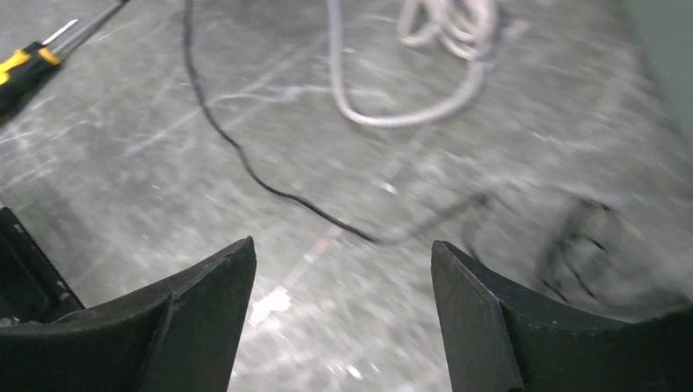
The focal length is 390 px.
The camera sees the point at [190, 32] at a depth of 372 millimetres.
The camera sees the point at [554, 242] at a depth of 273 millimetres.
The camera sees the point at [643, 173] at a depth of 270 millimetres.
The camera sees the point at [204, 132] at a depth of 348 millimetres.
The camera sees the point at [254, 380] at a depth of 298 millimetres.
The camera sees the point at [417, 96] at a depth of 315 millimetres.
